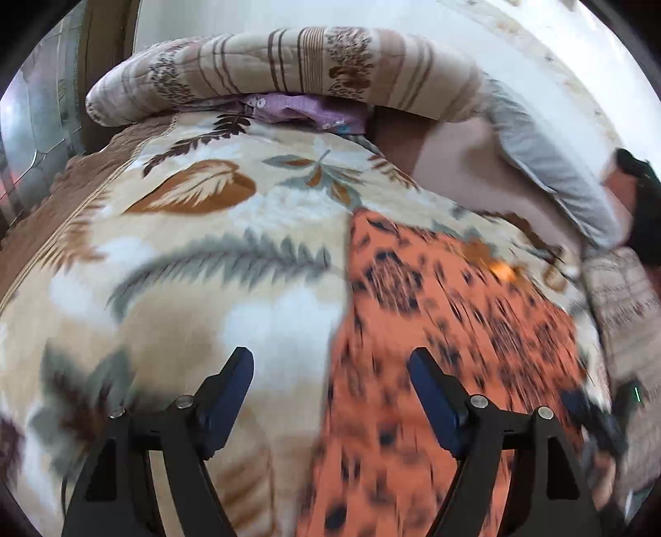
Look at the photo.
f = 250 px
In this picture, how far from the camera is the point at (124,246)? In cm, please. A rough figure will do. 20 cm from the camera.
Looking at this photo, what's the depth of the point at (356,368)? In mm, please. The depth is 184 mm.
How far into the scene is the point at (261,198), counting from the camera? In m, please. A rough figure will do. 0.29 m.
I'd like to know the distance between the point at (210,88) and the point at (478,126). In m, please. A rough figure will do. ~0.51 m
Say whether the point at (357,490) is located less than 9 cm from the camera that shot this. no
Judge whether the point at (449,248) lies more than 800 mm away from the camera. no
